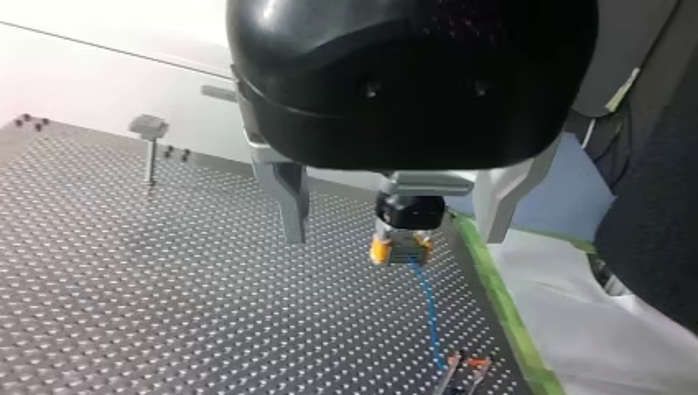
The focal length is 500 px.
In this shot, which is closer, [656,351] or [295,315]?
[295,315]

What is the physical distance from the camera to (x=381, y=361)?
23.25 inches

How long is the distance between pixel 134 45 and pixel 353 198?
28.22 inches

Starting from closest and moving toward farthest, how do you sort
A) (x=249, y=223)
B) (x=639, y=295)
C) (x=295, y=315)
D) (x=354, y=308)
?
(x=295, y=315)
(x=354, y=308)
(x=249, y=223)
(x=639, y=295)

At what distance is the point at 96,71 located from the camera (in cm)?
125.2

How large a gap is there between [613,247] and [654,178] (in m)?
0.16

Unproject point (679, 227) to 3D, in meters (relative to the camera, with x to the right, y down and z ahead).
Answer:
(0.571, 0.026, 0.884)

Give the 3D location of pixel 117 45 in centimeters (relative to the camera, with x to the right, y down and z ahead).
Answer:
(-58.1, -41.2, 123.2)

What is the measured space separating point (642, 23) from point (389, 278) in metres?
1.02

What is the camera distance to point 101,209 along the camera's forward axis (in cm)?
69.8

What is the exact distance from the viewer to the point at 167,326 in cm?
54.5

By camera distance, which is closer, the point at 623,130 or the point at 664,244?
the point at 664,244

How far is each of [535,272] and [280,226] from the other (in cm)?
47.4

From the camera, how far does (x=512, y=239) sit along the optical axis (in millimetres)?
1012

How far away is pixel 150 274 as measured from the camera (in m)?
0.61

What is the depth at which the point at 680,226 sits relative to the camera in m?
0.88

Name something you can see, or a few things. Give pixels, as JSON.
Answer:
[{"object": "small holder", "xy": [463, 374]}]

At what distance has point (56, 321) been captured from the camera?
1.673 ft
